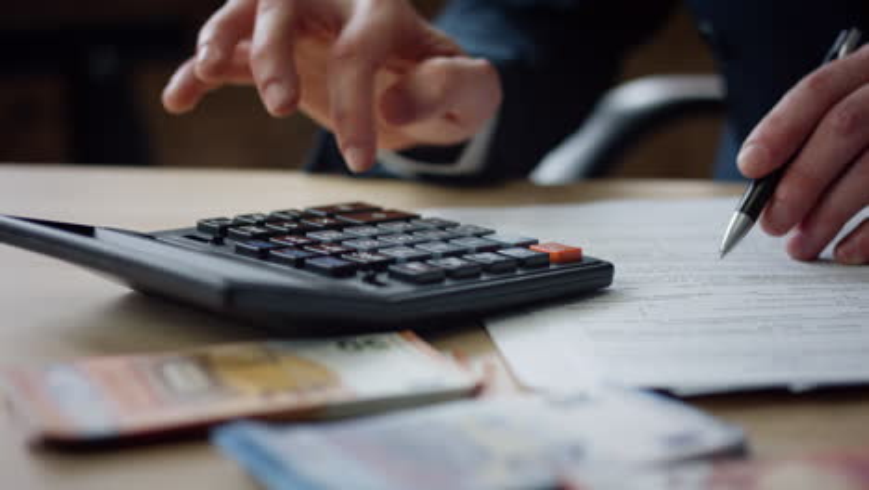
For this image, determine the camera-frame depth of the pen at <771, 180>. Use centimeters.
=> Roughly 60.0 centimeters from the viewpoint.
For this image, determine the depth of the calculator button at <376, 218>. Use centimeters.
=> Roughly 57.9 centimeters from the viewpoint.
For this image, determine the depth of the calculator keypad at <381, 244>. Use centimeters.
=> Roughly 53.0 centimeters from the viewpoint.
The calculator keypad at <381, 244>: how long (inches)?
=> About 5.7 inches.
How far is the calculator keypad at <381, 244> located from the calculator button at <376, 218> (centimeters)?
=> My estimate is 5.0 centimeters.
